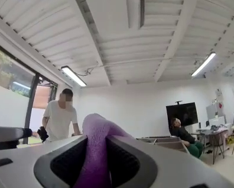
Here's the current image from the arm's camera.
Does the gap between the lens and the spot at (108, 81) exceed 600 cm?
no

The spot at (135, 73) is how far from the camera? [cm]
about 325.1 cm

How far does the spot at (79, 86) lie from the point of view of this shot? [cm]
about 371.3 cm

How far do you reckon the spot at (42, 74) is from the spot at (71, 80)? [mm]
about 1241 mm

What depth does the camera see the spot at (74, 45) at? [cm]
about 172.7 cm

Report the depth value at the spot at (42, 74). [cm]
about 219.8 cm

